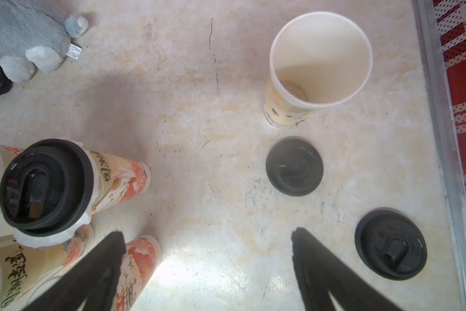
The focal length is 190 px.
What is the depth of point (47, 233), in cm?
18.2
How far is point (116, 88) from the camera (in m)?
0.402
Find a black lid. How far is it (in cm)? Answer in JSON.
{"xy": [46, 183], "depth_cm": 18.1}
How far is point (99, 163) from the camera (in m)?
0.219
